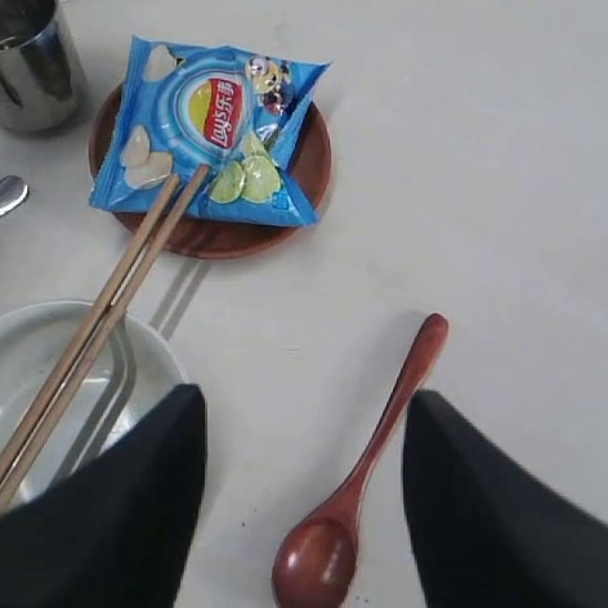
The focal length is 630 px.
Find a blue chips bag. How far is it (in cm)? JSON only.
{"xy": [224, 108], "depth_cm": 37.4}
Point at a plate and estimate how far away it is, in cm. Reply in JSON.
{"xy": [208, 240], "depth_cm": 38.1}
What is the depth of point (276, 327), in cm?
37.6
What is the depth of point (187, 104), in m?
0.370
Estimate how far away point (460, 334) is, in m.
0.383
